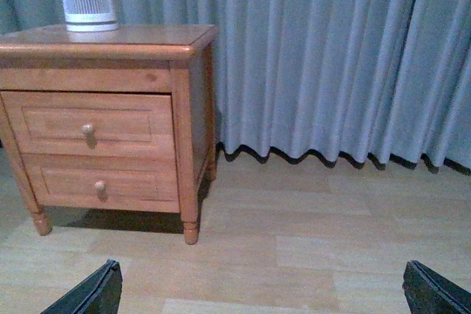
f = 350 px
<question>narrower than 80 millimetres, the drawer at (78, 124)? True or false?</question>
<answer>False</answer>
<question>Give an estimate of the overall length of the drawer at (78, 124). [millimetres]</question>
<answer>Approx. 356 millimetres</answer>
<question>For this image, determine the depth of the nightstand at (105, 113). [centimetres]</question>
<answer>Approx. 72 centimetres</answer>
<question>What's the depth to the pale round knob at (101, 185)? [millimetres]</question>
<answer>Approx. 789 millimetres</answer>
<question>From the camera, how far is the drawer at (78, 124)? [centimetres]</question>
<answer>Approx. 74 centimetres</answer>
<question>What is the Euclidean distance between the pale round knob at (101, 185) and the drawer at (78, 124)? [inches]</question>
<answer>Approx. 6 inches</answer>
